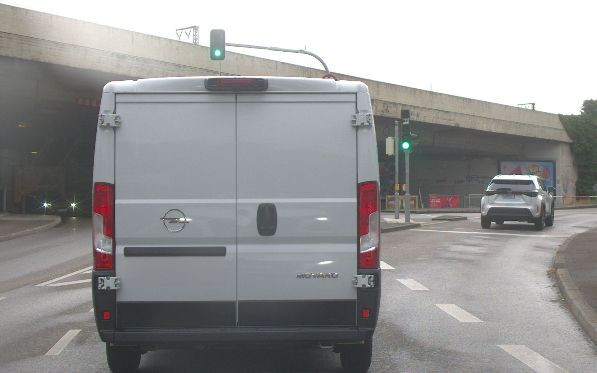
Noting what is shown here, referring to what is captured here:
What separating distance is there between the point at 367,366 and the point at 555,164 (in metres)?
66.7

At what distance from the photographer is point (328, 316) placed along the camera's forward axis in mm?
7264

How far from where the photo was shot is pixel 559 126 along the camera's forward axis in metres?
69.5

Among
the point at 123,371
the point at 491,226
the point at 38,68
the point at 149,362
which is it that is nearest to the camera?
the point at 149,362

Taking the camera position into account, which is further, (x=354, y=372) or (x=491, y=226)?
(x=491, y=226)

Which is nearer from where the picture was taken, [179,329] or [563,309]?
[179,329]

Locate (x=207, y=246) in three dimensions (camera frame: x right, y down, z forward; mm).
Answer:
(-605, 430, 7261)

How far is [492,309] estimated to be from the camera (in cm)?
1231

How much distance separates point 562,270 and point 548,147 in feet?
185

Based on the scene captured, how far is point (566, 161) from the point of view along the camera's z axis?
7169 cm

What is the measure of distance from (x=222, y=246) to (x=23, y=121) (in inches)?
1796

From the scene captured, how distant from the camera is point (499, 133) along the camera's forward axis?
66.9m

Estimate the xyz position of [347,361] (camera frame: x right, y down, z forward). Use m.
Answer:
(0.36, 1.26, 7.58)

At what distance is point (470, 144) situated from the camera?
65.8 metres

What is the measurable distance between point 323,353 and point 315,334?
0.15 m

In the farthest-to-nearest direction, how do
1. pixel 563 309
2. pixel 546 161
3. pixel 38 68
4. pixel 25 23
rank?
1. pixel 546 161
2. pixel 38 68
3. pixel 25 23
4. pixel 563 309

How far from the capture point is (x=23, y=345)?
966 cm

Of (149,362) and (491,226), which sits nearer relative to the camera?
(149,362)

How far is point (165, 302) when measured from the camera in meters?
7.26

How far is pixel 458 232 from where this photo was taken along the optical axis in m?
27.7

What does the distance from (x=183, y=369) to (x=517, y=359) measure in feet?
9.96

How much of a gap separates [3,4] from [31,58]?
6.84 feet

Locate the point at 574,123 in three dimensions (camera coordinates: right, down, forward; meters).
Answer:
(18.57, -3.93, 71.18)
